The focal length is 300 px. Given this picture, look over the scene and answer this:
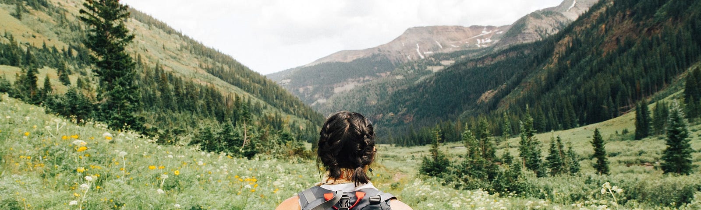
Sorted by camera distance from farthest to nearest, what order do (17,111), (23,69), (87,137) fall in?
(23,69)
(17,111)
(87,137)

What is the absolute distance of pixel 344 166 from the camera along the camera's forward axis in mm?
2430

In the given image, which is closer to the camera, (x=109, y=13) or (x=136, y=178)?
(x=136, y=178)

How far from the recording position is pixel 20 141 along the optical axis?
7391 millimetres

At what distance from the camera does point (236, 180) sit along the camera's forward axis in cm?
927

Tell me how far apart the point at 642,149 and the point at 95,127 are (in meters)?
69.5

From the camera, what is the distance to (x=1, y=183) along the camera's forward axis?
4.36 metres

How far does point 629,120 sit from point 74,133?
343ft

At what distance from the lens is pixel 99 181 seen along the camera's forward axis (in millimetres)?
6109

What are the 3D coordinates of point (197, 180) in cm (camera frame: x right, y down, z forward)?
(-385, 191, 758)

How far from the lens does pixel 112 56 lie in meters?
25.5

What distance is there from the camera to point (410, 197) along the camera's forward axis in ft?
41.5

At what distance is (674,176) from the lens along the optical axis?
91.1ft

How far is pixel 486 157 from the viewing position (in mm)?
55656

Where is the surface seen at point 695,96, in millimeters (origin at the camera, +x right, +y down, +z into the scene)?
(81117, -2006, 70750)

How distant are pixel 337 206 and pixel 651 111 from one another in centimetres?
10594

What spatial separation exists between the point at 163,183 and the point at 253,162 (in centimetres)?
927

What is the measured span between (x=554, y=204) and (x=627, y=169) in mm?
41429

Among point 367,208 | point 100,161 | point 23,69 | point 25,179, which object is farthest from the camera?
point 23,69

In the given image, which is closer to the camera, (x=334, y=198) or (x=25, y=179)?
(x=334, y=198)

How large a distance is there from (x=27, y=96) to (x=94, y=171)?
51326 millimetres

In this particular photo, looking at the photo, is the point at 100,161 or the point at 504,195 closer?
the point at 100,161

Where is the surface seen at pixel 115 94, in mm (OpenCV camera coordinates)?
(-20272, -886, 25938)
